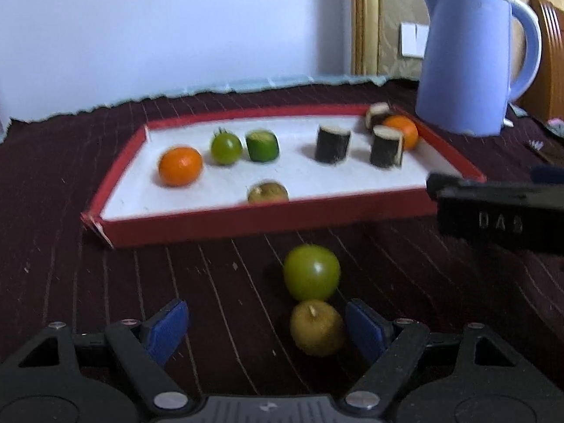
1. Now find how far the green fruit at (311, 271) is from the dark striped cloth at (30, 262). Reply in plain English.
It comes to 22.7 cm.
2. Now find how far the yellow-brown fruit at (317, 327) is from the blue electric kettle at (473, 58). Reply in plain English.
It comes to 42.5 cm.
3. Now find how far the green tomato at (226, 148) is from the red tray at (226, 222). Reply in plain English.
It comes to 11.5 cm.
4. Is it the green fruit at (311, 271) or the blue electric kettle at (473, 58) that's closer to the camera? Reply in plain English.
Pretty sure it's the green fruit.
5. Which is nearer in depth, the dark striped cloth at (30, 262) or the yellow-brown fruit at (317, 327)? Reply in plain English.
The yellow-brown fruit is nearer the lens.
